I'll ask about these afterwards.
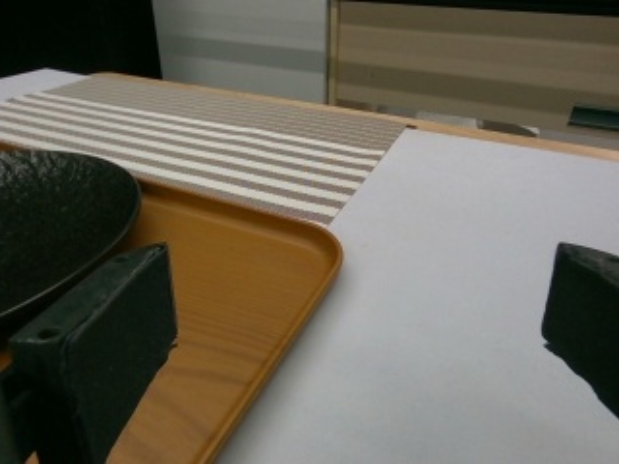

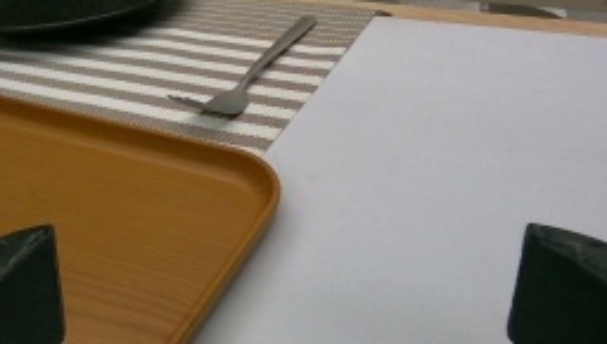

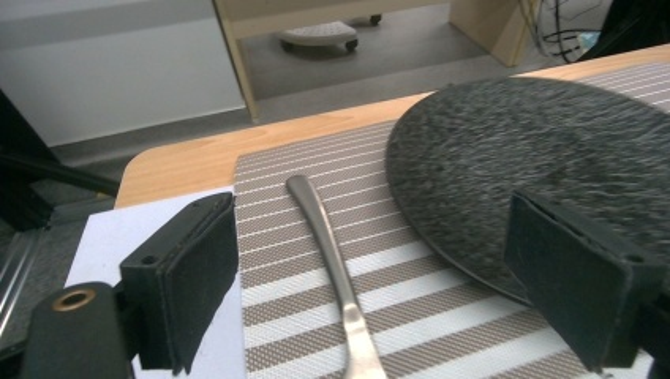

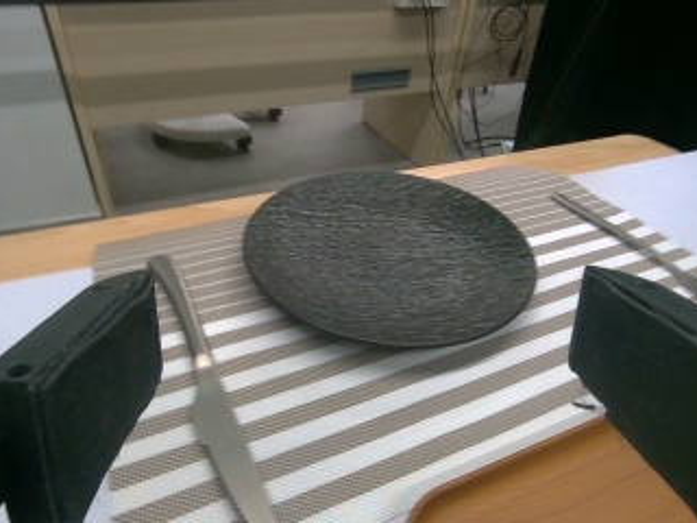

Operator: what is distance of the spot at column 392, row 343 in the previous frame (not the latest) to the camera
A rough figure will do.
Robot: approx. 7 in
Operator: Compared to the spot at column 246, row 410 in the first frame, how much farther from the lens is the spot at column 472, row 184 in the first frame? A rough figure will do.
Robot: approx. 7 in
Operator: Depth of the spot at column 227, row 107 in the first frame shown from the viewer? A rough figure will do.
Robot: approx. 19 in
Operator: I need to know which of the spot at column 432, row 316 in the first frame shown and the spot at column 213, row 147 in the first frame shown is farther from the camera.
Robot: the spot at column 213, row 147 in the first frame shown
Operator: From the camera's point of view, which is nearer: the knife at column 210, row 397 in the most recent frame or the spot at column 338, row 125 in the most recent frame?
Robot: the knife at column 210, row 397 in the most recent frame
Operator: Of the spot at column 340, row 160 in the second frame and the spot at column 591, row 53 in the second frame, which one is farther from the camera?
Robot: the spot at column 591, row 53 in the second frame
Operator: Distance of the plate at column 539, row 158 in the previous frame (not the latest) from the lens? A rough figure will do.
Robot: approx. 9 in
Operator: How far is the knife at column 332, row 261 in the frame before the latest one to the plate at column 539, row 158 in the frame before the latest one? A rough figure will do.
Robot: approx. 6 in
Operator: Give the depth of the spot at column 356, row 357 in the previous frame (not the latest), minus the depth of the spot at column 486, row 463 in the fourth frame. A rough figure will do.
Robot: -3 in
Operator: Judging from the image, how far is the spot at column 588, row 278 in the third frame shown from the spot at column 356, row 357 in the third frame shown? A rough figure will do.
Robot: approx. 5 in
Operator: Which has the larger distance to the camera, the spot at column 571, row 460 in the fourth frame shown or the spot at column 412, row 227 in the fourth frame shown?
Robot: the spot at column 412, row 227 in the fourth frame shown
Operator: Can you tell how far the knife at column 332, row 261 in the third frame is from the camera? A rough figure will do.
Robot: approx. 8 in
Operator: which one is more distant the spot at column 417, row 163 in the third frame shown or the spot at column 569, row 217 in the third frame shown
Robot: the spot at column 417, row 163 in the third frame shown
